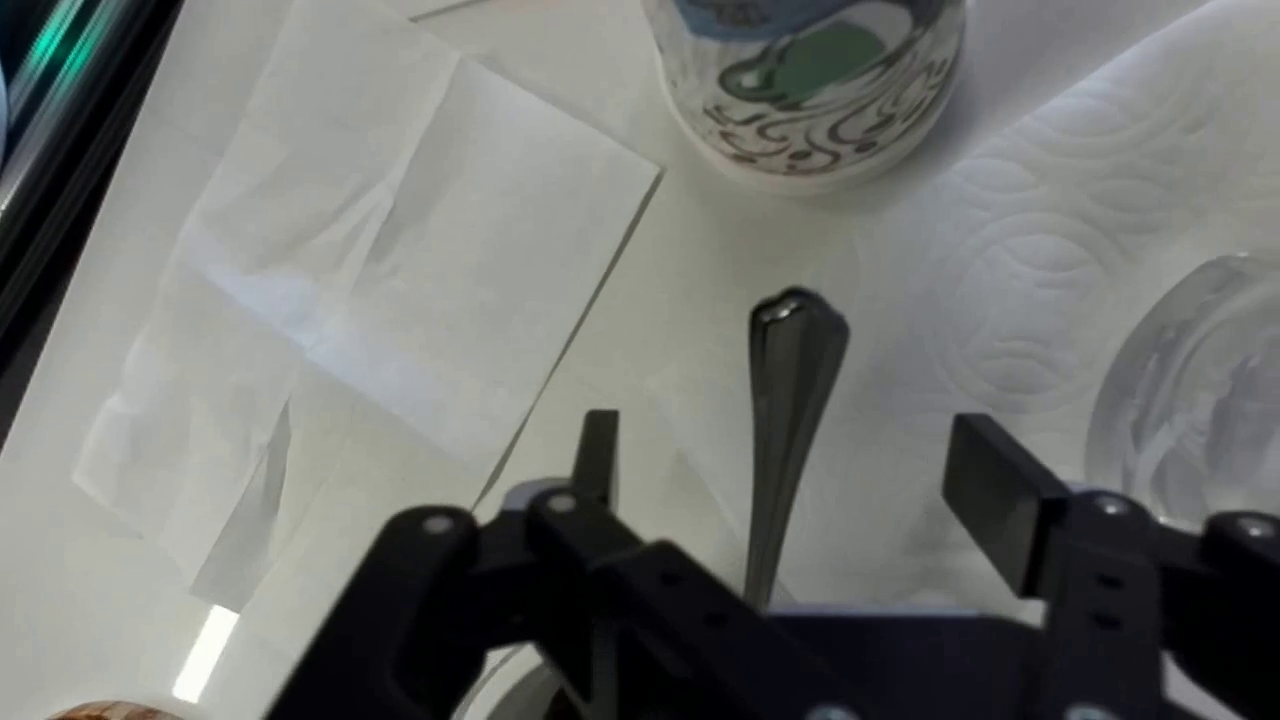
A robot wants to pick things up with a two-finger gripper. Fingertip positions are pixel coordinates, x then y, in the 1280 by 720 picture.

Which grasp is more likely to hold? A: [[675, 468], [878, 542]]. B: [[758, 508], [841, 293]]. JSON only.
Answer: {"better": "A", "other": "slips"}

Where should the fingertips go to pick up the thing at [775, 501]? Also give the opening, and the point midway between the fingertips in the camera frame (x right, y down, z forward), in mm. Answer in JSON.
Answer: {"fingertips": [[715, 437], [870, 451]], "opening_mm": 37, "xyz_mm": [35, 20, 178]}

